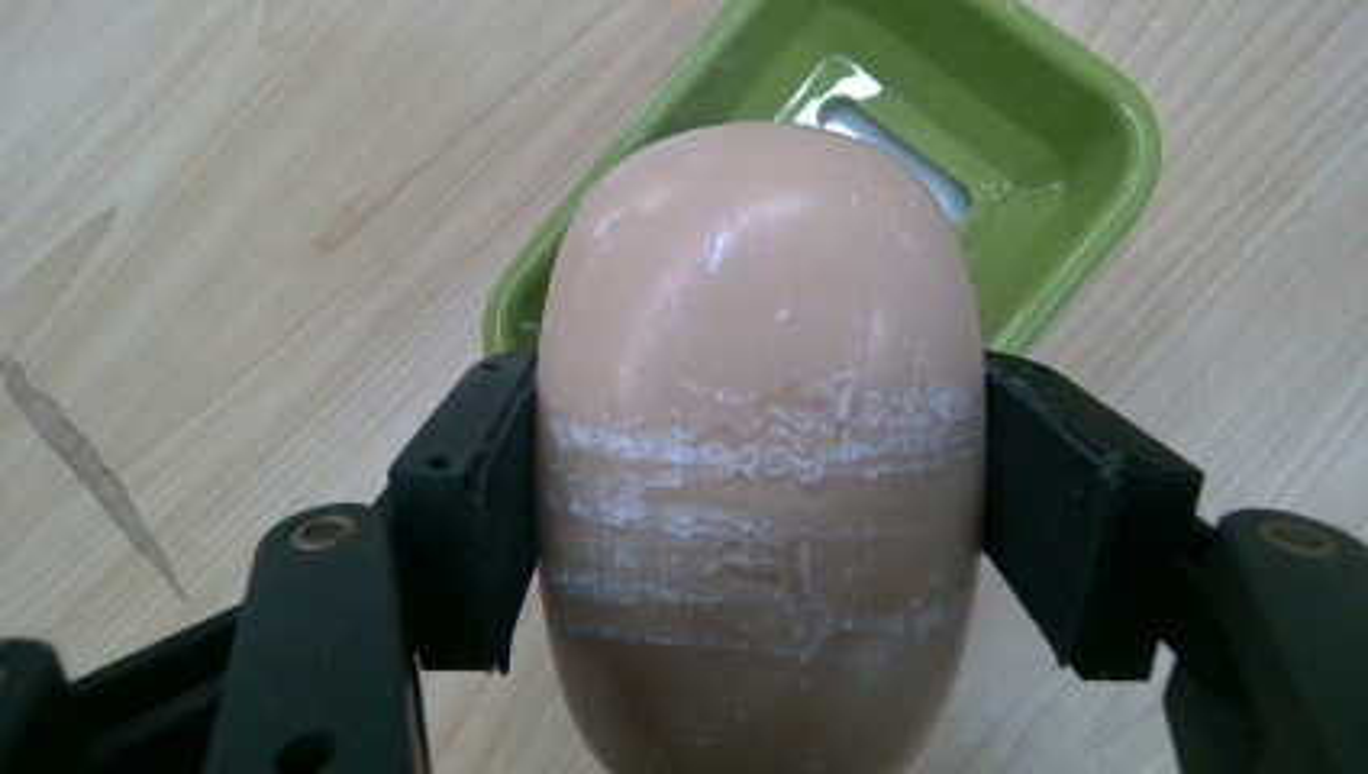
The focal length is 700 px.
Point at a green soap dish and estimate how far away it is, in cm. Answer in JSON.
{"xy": [953, 82], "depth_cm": 16.1}
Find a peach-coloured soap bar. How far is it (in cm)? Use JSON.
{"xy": [763, 440], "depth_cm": 7.0}
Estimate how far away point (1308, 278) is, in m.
0.159
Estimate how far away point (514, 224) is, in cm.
18.1
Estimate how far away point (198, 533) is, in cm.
18.5
